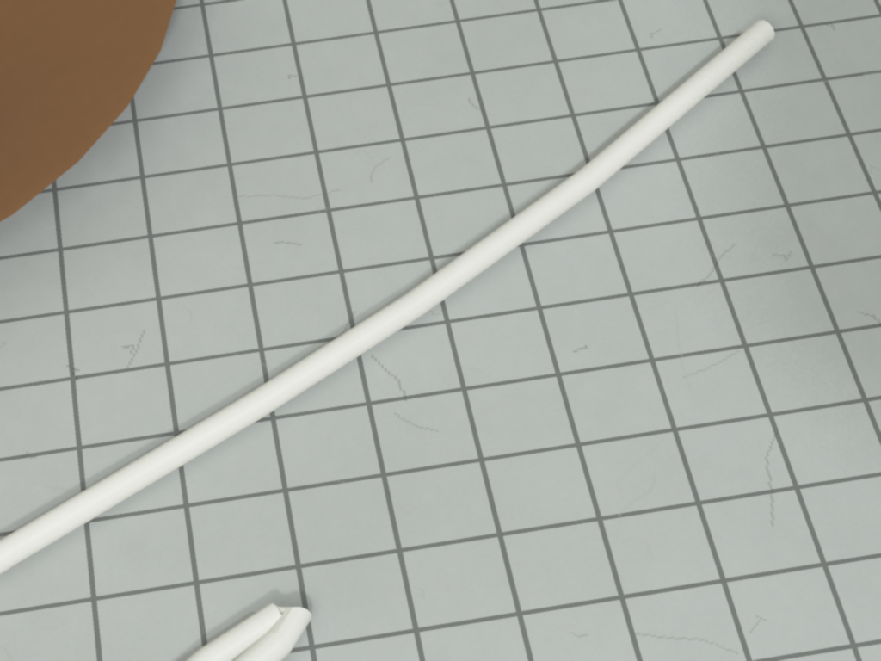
In camera coordinates, point 196,436 has a depth of forty-seven centimetres.
Looking through the camera, point 94,88 is about fifty-two centimetres away.
Point 27,53 has a depth from the camera of fifty-four centimetres.
